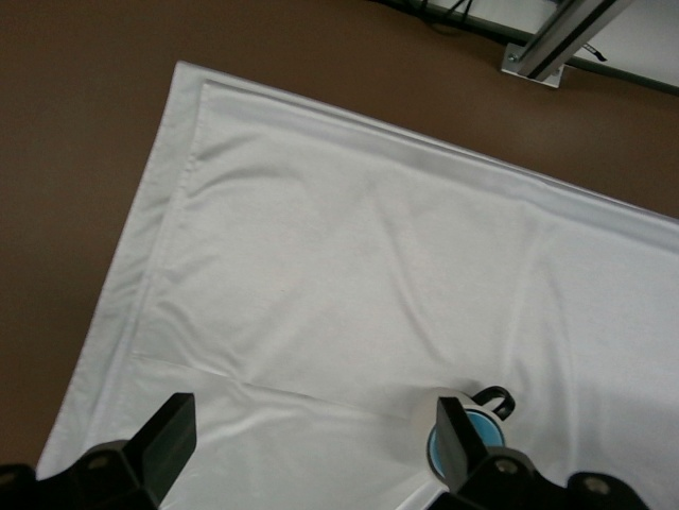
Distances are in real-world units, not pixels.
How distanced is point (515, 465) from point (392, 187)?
447 millimetres

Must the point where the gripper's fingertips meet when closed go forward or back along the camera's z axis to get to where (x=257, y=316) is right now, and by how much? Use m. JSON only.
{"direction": "forward", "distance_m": 0.348}

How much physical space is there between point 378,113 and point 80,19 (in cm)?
40.3

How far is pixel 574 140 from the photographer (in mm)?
538

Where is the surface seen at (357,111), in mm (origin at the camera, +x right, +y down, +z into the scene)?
(18, -192, 531)

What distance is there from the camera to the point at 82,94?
52.1cm

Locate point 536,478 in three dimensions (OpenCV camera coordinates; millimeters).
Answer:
(49, 55, 102)

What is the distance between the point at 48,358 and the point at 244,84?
42.1 centimetres

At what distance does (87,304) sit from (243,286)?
0.639 feet

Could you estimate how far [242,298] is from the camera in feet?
1.682

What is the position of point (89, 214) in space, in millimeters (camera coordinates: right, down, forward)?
(-318, -57, 513)

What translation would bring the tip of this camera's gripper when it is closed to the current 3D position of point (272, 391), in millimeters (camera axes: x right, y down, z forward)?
(-77, 101, 344)

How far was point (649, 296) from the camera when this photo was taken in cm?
53.0

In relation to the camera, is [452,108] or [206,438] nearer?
[206,438]

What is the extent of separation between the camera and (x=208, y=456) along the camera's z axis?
0.501 metres

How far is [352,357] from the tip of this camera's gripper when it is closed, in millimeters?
355

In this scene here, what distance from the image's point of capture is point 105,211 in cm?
51.4

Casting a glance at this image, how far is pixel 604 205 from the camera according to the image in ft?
1.750

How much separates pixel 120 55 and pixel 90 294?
1.011ft

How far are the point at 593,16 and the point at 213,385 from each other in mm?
579

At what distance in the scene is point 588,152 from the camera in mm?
537

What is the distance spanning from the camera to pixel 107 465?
4.05 inches

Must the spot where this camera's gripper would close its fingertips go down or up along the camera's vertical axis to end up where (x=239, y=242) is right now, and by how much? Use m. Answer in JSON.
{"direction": "up", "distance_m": 0.083}
